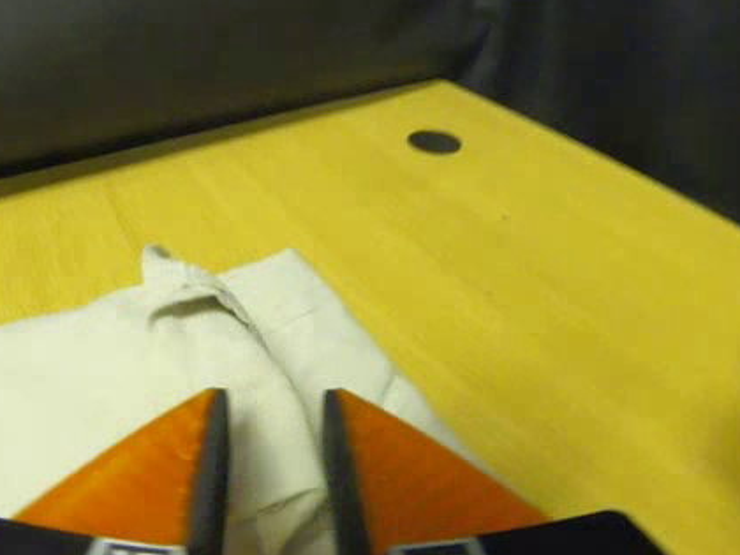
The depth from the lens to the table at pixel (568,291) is 39.3 centimeters.
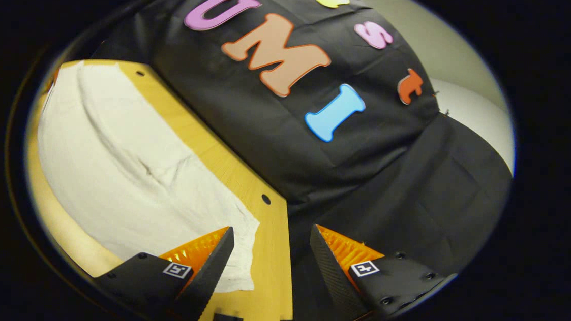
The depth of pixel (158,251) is 16.9 centimeters.
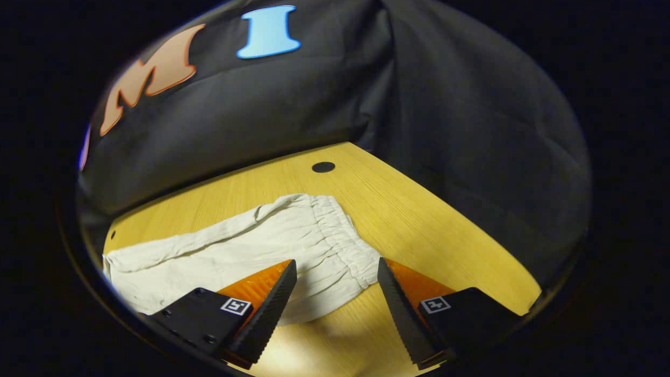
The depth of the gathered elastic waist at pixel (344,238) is 19.5 centimeters.
